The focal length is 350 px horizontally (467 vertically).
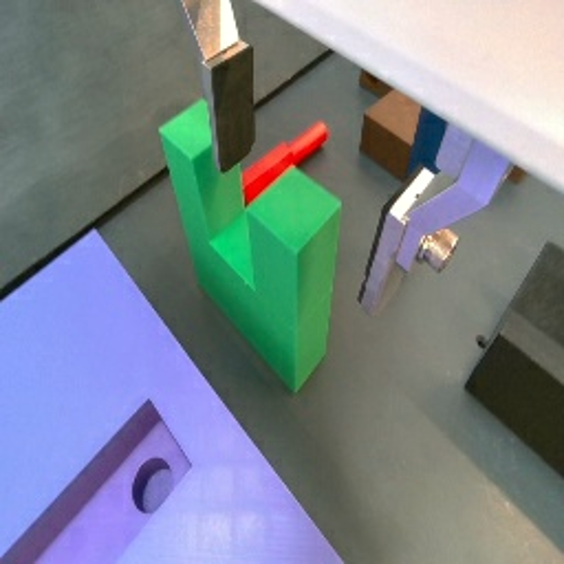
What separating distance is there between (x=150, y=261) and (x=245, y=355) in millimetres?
103

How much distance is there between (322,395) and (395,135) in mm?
179

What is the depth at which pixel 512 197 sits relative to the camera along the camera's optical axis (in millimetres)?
291

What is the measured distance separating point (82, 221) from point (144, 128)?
8.1 cm

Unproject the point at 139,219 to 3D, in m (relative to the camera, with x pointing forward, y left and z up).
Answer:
(0.298, 0.117, 0.042)

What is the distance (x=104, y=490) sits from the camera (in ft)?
0.529

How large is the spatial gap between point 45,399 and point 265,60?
31.8 cm

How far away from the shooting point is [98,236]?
21.1 cm

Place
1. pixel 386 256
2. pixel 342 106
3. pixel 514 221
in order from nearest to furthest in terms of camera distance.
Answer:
pixel 386 256 → pixel 514 221 → pixel 342 106

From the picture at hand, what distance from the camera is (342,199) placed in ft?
0.980

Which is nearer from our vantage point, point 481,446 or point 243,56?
point 243,56

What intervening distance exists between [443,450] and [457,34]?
0.183 m

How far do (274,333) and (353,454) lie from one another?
2.75 inches

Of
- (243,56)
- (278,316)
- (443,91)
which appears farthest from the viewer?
(278,316)

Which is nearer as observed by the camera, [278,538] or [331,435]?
[278,538]

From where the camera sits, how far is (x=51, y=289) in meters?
0.194

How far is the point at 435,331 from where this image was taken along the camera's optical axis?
23.3 centimetres

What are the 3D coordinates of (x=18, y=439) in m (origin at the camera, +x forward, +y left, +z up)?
(0.154, 0.116, -0.052)

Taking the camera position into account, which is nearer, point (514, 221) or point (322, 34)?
point (322, 34)

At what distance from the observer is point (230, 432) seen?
0.152m

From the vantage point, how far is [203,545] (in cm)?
13.2

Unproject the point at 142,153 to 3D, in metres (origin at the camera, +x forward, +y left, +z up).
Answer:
(0.307, 0.119, 0.088)

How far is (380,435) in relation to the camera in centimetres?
20.2
